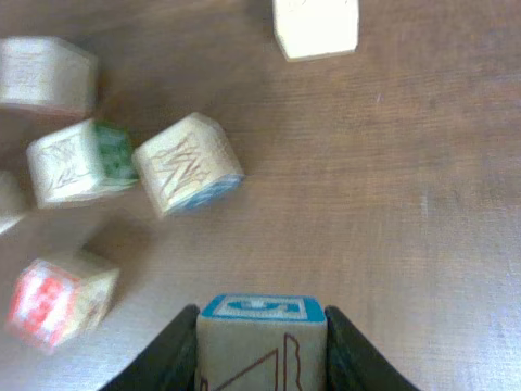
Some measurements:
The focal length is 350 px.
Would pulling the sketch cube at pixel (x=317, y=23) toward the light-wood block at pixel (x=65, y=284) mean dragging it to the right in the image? no
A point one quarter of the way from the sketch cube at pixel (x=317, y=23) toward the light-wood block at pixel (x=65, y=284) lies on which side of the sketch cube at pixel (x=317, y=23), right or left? left
